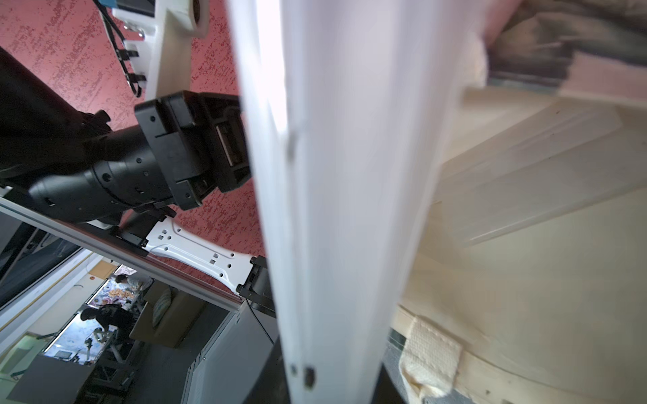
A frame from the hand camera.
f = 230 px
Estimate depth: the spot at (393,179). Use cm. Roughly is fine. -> Estimated at 6 centimetres.
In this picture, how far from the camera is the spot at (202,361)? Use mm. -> Close to 736 millimetres.
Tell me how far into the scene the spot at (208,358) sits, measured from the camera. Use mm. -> It's 709 millimetres away.
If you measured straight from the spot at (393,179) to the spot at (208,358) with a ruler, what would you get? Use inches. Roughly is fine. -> 35 inches
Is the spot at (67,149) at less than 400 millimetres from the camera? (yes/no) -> Yes.
